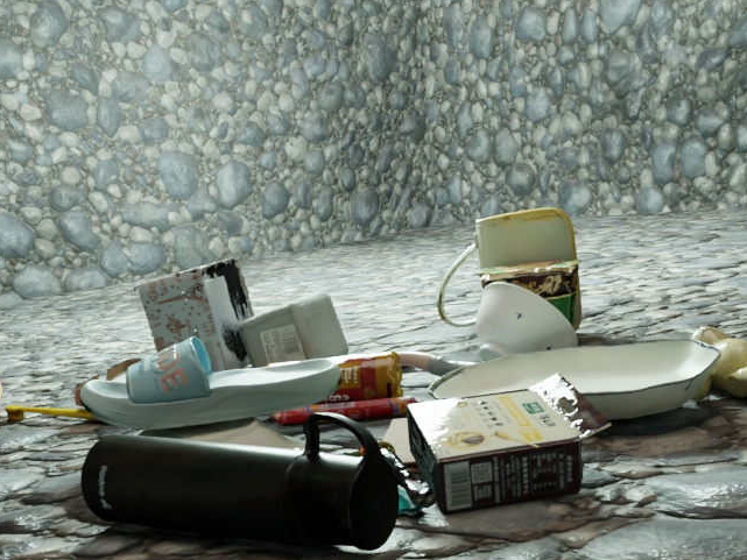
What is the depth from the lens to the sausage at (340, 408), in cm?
105.6
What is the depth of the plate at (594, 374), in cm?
97.2
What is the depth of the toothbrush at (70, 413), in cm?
123.2
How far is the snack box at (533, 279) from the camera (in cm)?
126.4
